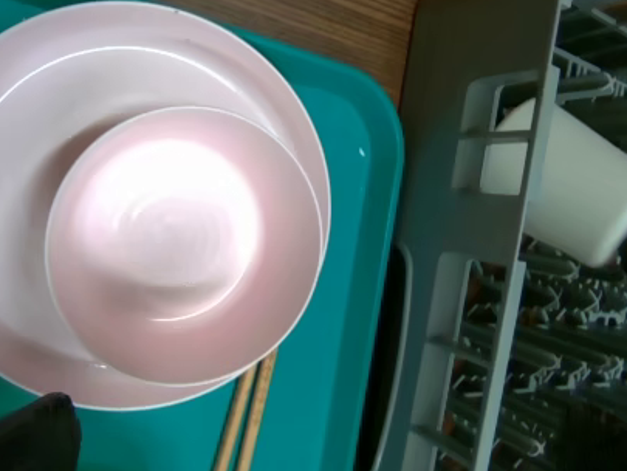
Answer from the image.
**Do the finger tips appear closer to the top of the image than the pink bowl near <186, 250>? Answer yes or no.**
No.

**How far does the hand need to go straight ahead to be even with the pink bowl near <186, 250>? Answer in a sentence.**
The forward distance from the fingertips along the approach axis to the pink bowl near <186, 250> is 0.157 m.

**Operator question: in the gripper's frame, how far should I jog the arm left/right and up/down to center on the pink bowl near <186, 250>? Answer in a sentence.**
The in-plane displacement from the gripper axis to the pink bowl near <186, 250> amounts to 0.068 m to the left and 0.043 m down.

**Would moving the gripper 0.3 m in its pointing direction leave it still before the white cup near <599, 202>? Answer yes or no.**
No

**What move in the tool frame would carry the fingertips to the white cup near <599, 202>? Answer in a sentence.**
Measured from the fingertips in gripper coordinates, the white cup near <599, 202> lies 0.145 m to the right, 0.022 m down and 0.172 m forward.

